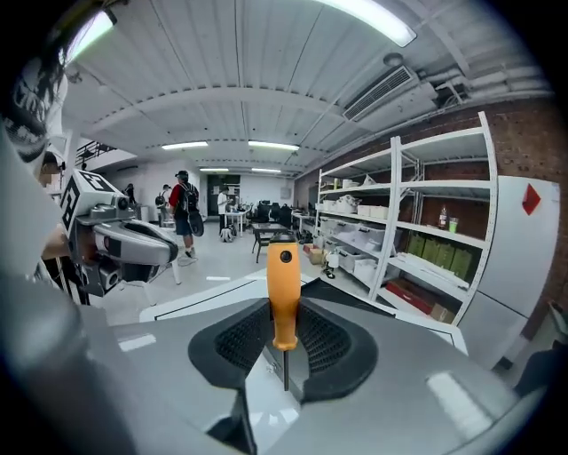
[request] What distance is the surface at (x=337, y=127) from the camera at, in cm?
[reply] Roughly 245.2 cm.
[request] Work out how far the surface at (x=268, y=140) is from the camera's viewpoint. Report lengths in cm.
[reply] Roughly 345.5 cm.
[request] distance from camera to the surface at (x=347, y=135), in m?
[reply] Roughly 2.728 m.
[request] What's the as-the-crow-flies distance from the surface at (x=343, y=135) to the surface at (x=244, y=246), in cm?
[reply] Roughly 375.1 cm.
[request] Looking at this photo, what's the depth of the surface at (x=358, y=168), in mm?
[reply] Roughly 2123 mm.
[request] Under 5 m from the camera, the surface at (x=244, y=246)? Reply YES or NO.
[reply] YES.
